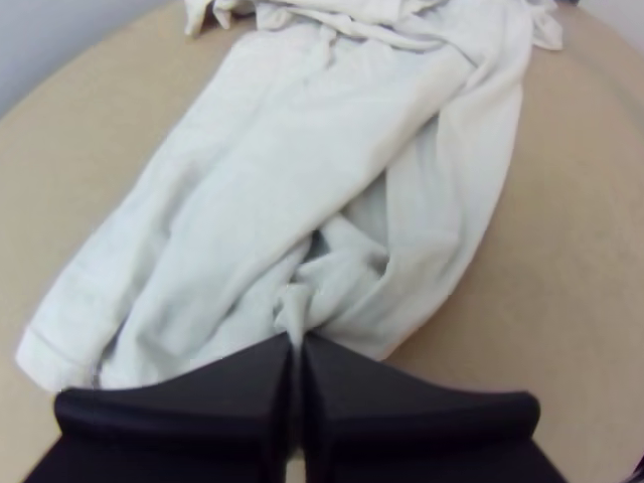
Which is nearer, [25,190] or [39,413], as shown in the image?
[39,413]

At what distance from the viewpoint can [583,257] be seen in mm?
166

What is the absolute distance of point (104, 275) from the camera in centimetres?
16.2

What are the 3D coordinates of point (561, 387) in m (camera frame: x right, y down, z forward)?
(0.126, 0.073, 0.136)

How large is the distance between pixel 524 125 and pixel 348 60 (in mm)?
137

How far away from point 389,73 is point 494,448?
232 mm

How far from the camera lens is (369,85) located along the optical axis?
21.2cm

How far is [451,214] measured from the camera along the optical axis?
0.174 m

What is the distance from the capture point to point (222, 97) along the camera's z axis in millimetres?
221

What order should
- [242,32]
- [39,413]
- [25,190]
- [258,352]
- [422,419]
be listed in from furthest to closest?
1. [242,32]
2. [25,190]
3. [39,413]
4. [258,352]
5. [422,419]

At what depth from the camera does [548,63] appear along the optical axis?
0.820 feet

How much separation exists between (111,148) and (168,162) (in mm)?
71

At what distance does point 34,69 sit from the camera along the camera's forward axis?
0.297 meters

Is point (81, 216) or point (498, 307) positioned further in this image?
point (81, 216)

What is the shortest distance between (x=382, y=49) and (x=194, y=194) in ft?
0.581

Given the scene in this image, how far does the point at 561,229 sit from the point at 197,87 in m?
0.277

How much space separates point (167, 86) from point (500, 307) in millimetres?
286

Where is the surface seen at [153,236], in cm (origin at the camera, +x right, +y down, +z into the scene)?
(-9.0, -0.3, 17.0)

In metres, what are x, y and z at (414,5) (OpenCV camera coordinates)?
(0.090, -0.220, 0.262)

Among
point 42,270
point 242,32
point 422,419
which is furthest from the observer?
point 242,32

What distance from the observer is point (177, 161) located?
0.640 ft

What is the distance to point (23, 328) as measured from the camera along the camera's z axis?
16.0 centimetres

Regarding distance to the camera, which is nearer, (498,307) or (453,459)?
(453,459)
